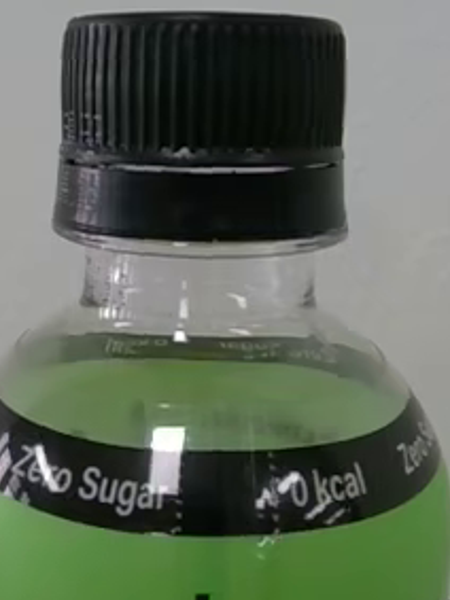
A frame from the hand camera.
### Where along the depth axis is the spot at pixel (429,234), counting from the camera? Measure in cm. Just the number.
18.2

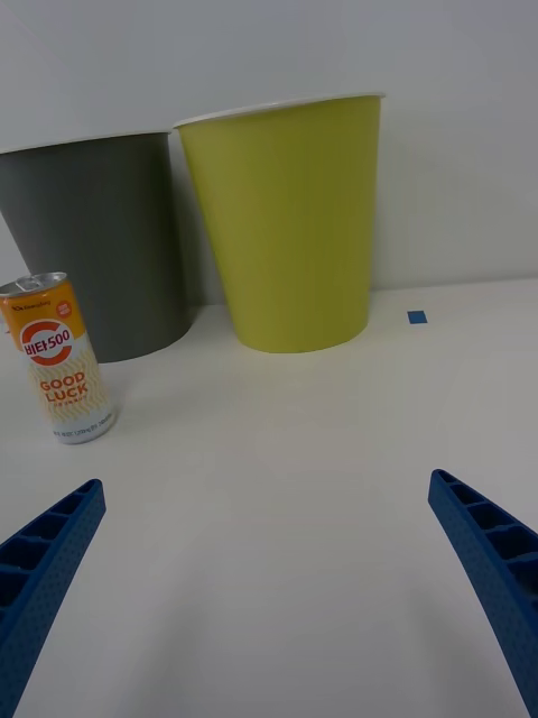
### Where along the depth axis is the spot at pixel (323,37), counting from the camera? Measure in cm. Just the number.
47.4

